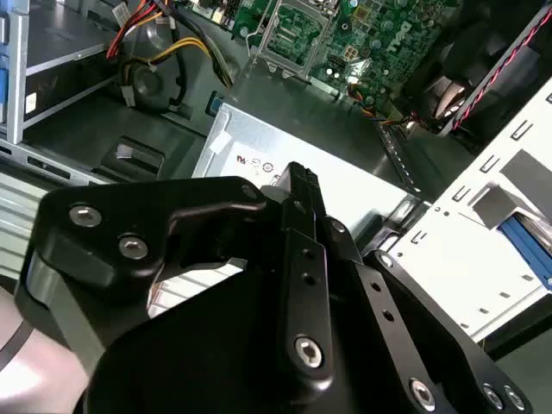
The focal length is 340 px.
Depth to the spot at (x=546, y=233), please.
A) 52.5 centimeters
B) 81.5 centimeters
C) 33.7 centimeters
C
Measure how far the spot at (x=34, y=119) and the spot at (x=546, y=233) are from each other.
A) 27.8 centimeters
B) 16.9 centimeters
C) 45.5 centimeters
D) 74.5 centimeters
C
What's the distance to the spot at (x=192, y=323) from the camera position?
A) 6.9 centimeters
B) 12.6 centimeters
A
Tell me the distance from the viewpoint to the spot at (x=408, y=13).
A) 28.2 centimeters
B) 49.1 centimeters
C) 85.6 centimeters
A
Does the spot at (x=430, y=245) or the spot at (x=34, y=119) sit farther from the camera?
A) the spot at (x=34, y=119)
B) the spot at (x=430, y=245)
B
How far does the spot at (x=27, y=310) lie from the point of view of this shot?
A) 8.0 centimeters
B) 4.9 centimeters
A
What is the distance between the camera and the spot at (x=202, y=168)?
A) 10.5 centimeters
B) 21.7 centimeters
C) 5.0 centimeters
B
